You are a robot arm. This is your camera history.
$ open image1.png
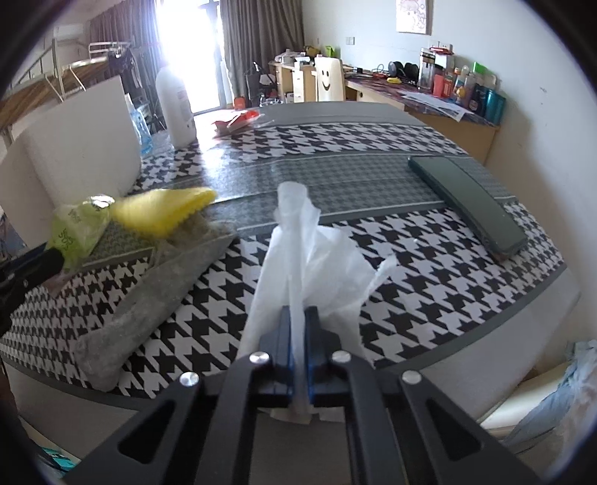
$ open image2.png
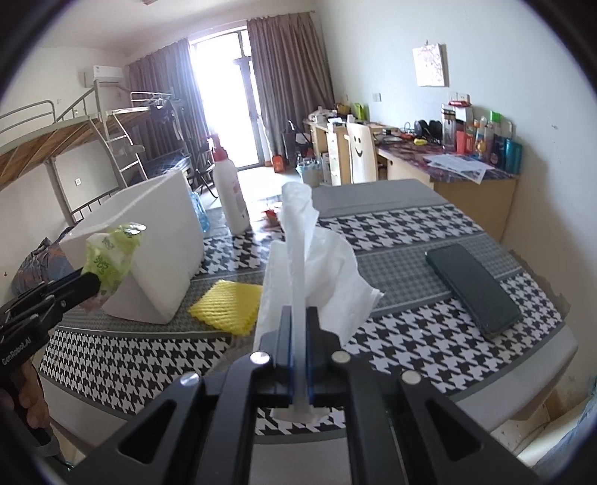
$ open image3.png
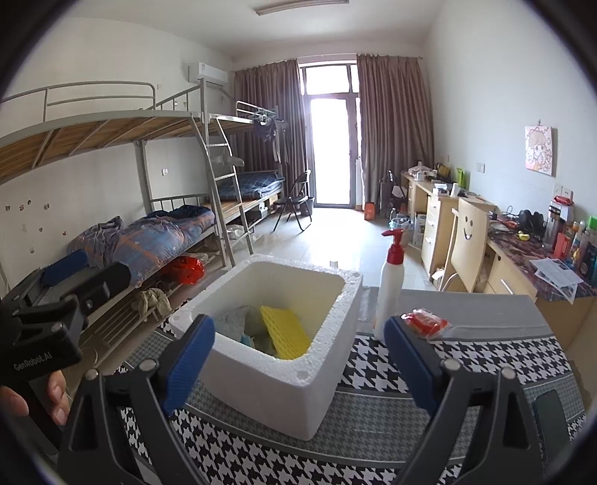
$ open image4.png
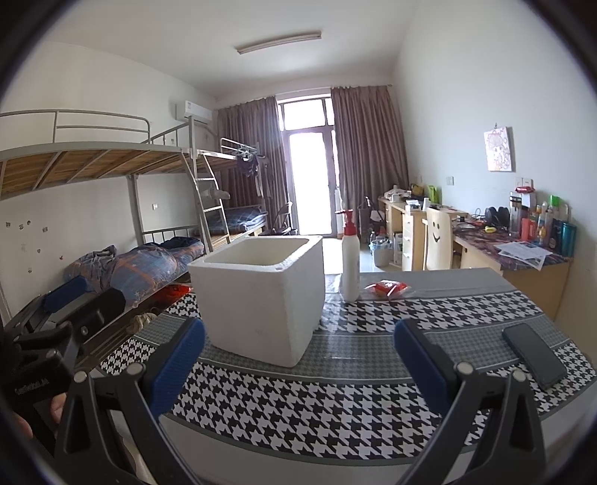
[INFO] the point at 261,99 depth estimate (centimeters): 345.6
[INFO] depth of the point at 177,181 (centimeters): 293.6
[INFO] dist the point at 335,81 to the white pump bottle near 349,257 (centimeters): 410.7
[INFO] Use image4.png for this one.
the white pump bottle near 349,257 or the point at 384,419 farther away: white pump bottle near 349,257
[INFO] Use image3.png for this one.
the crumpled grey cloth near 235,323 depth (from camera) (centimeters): 26.7
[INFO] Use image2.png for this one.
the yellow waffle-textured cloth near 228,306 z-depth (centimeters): 25.1
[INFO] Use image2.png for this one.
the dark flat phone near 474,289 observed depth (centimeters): 22.6
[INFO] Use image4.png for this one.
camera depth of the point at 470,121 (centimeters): 123.0
